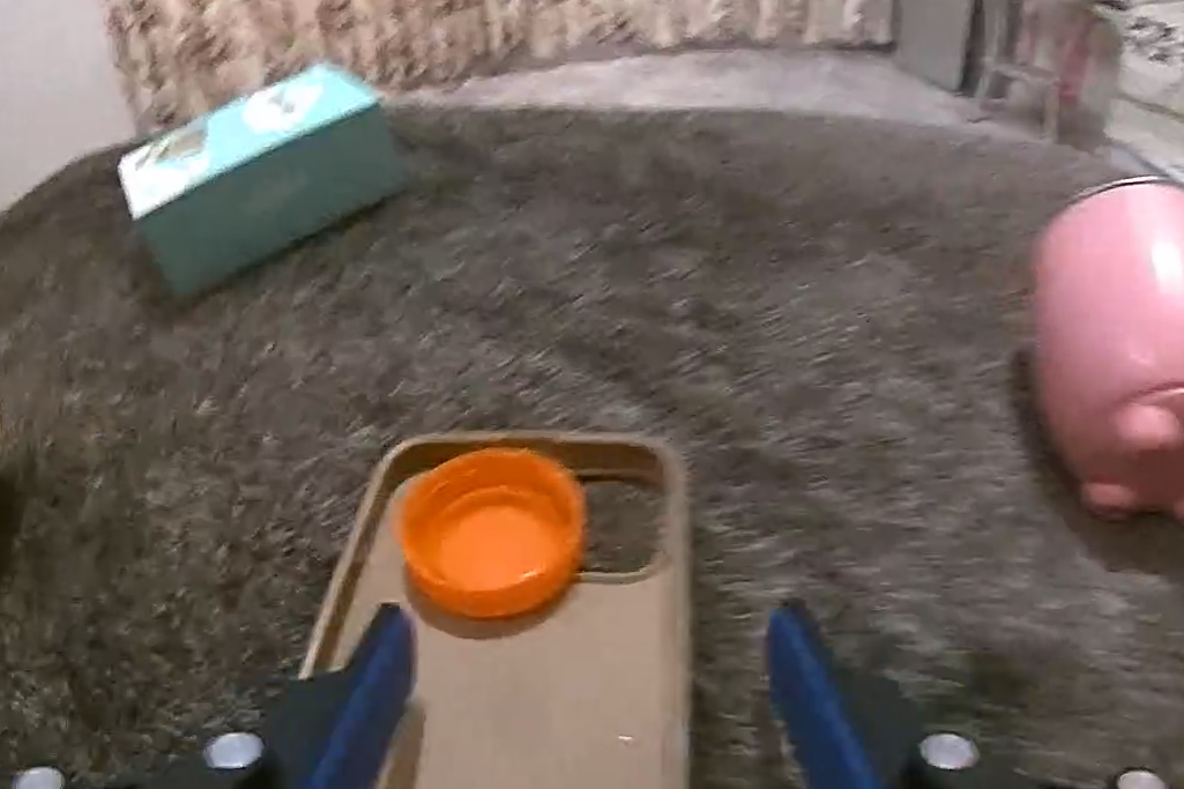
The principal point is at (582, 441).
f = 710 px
Query: Estimate the offset from the camera to the tipped pink mug in mm, expressed along x right, y down, z forward.
Result: [133, -12, 125]
